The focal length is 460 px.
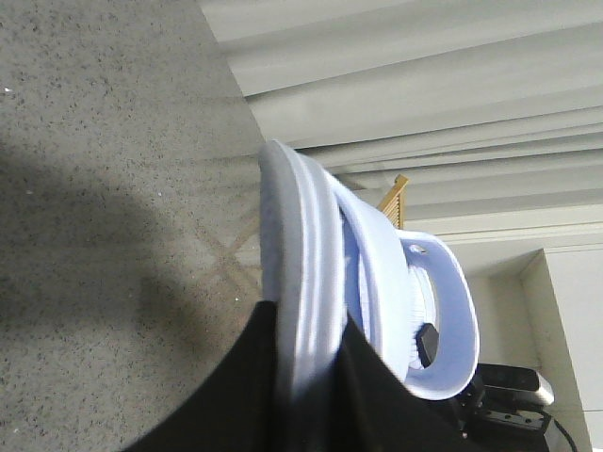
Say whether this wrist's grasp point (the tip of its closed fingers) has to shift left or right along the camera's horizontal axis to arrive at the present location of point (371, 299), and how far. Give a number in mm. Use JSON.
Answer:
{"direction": "right", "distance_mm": 22}

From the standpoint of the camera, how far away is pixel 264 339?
0.093m

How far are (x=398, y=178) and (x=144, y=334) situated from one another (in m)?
0.739

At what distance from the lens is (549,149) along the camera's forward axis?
1.094 meters

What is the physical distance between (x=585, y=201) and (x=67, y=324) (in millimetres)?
1449

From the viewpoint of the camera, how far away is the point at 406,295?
0.164m

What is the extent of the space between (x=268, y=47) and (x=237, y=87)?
0.278 feet

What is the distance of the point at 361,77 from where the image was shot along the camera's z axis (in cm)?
78.3

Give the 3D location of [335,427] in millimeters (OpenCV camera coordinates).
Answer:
(6, 42, 89)

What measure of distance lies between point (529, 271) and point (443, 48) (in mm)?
1334

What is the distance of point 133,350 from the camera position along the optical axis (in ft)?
1.281

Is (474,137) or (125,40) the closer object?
(125,40)

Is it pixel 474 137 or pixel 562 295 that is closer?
pixel 474 137

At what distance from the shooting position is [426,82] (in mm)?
773

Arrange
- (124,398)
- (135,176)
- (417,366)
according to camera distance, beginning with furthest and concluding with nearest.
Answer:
(135,176) > (124,398) > (417,366)

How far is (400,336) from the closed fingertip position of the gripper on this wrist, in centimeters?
5.5

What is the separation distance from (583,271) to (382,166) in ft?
2.881

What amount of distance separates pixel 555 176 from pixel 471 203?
228 mm

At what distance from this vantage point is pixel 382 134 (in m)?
0.936

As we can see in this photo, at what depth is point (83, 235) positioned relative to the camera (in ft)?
1.107

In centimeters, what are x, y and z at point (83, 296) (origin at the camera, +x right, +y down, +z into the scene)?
(-15.5, 6.3, 33.2)

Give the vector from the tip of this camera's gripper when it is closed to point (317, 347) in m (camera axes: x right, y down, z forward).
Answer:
(0.003, -0.007, -0.029)

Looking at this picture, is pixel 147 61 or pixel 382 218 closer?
pixel 382 218

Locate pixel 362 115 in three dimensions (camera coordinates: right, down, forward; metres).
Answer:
(0.108, -0.166, 0.837)

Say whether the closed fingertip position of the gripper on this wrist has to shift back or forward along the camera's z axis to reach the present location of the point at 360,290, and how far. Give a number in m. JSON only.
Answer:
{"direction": "forward", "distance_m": 0.029}

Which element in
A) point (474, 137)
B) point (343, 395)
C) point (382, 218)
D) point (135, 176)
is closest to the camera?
point (343, 395)

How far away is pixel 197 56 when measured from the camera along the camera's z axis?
1.929 feet
